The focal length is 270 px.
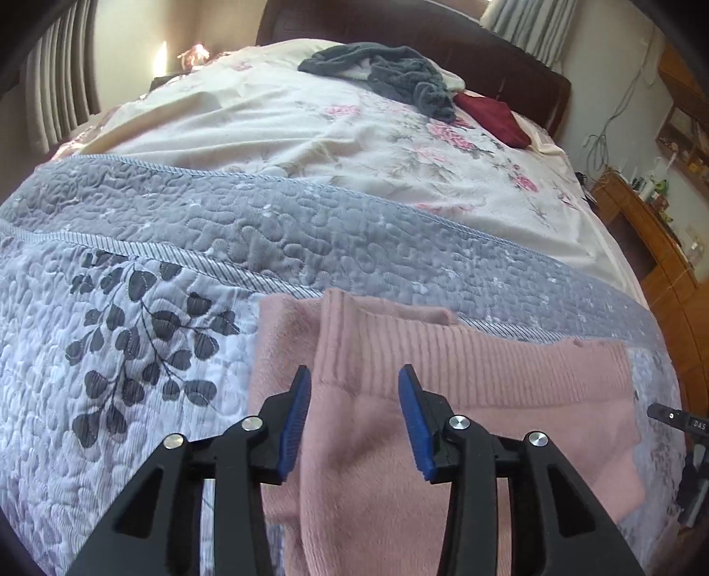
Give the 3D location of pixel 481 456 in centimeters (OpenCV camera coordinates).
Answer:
(3.5, 4.3, 6.0)

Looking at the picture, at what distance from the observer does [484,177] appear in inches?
20.01

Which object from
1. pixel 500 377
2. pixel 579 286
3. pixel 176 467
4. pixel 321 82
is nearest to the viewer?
pixel 176 467

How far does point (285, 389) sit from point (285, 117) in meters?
0.49

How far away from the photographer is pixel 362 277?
0.26 meters

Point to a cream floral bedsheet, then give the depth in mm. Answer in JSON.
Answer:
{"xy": [354, 132], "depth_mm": 421}

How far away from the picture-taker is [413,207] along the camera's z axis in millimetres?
338

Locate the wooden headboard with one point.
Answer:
(442, 40)

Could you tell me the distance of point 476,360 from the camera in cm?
21.3

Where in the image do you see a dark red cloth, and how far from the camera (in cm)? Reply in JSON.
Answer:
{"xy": [491, 115], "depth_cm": 78.4}

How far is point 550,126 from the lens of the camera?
1056 millimetres

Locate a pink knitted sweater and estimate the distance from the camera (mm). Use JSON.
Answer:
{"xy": [473, 373], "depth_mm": 204}

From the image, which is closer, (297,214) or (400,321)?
(400,321)

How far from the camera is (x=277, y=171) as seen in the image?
0.986 feet

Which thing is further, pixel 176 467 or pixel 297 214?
pixel 297 214

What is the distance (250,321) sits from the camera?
202 mm

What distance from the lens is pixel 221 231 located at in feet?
0.72

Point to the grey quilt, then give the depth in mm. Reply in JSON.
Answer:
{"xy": [177, 274], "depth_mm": 184}

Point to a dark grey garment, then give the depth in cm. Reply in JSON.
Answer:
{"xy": [389, 75], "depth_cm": 64.8}

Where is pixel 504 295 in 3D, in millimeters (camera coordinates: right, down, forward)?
(196, -7, 318)

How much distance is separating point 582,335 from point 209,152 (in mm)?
604

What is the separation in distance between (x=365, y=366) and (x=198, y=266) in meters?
0.15
